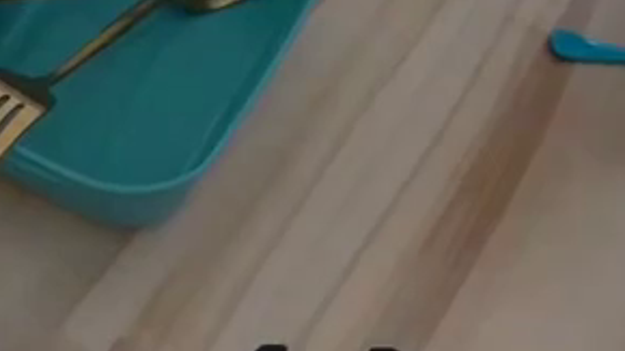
How far away from the viewer does point (248, 248) sit?
A) 48 cm
B) 72 cm
C) 33 cm
D) 106 cm
C
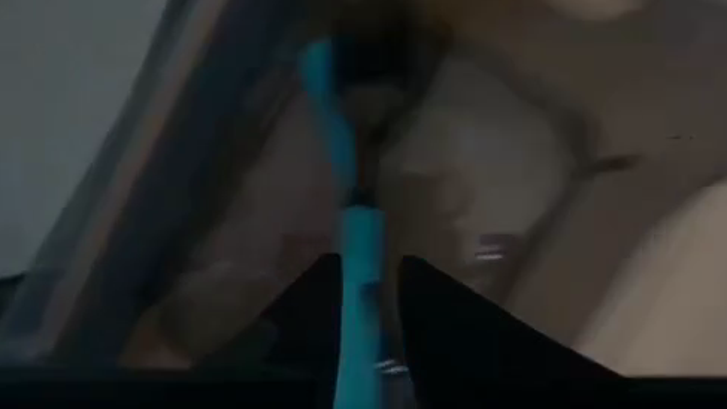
How far away from the viewer does point (415, 370) sit?
A) 9 cm
B) 6 cm
A
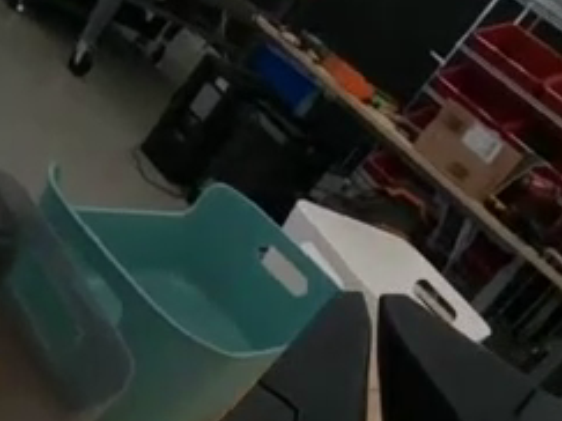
How far away from the viewer does point (126, 68) sit?
A) 422 cm
B) 272 cm
C) 175 cm
A
